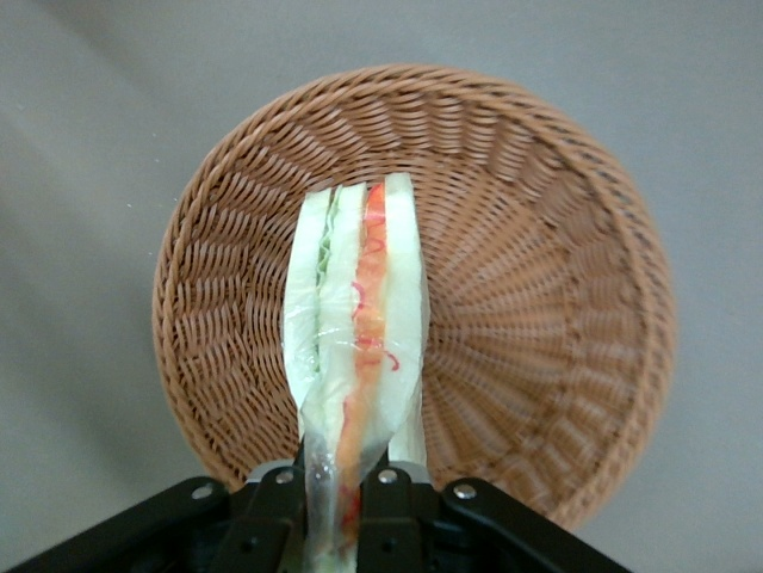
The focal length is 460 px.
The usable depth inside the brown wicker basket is 46 millimetres.
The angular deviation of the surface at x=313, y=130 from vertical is 29°.
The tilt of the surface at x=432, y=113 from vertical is 28°.
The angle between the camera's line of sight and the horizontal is 79°.
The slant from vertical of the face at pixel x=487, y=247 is 89°.
